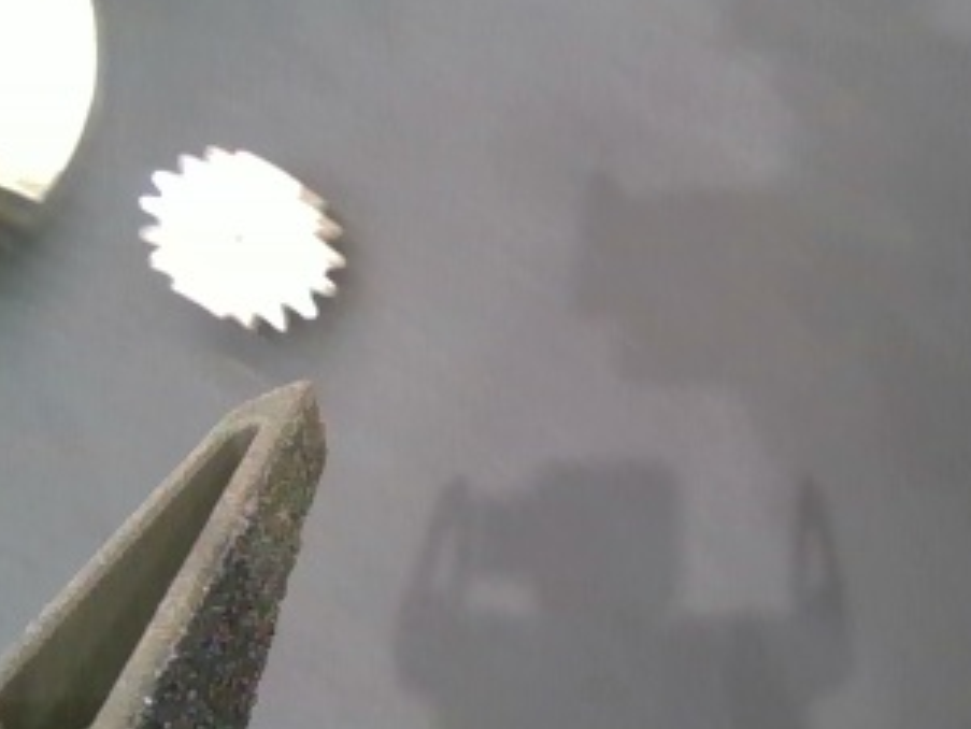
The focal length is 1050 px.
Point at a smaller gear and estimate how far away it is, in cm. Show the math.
Pixel: (243, 233)
Edges: (155, 187), (330, 291)
Apparent size = √((330 − 155)² + (291 − 187)²) = 204 px
True size ≈ 5.3 cm
Distance = focal length × true size ÷ apparent size = 1050 × 5.3 ÷ 204 = 27.3 cm
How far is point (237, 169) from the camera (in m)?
0.280
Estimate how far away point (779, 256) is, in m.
0.307
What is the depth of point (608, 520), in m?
0.307
